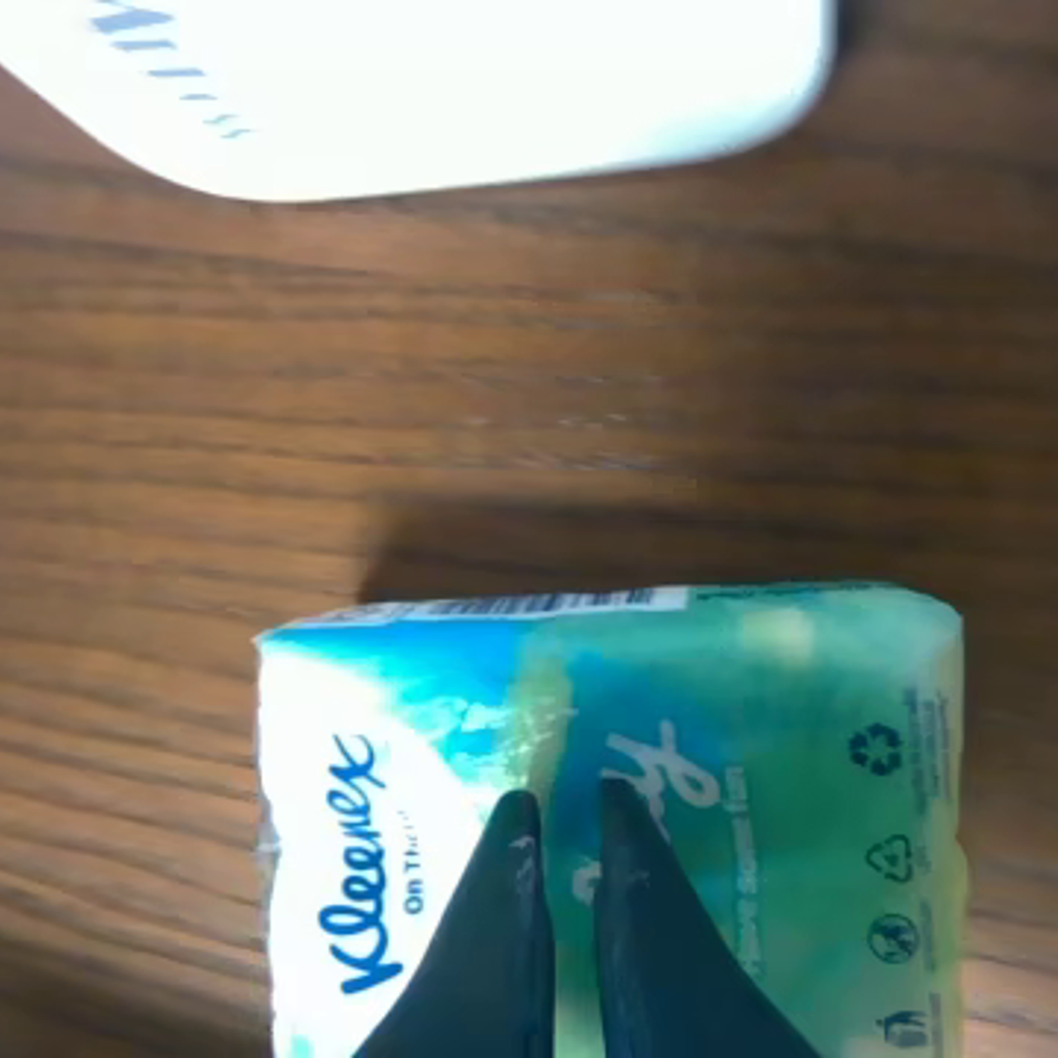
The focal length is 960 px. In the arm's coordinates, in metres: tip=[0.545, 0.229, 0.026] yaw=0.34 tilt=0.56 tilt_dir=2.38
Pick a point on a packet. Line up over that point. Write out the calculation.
Packet: at (762, 700)
Where the gripper would land: (607, 811)
Offset right in the picture ≈ 0.021 m
Offset up in the picture ≈ 0.018 m
Picture right, in the arm's axes = (cos(yaw), sin(yaw)) = (cos(0.34), sin(0.34)) = (0.943, 0.333)
Picture up, in the arm's axes = (-sin(yaw), cos(yaw)) = (-0.333, 0.943)
Move = offset right × picture right + offset up × picture up = 0.021 × (0.943, 0.333) + 0.018 × (-0.333, 0.943) = (0.014, 0.024) m
Goal = tip + move = (0.545, 0.229) + (0.014, 0.024) = (0.559, 0.253) m
Distance to move = √(0.014² + 0.024²) = 0.028 m
Already lined up (within 0.02 m)? 0.028 ≥ 0.02, so no
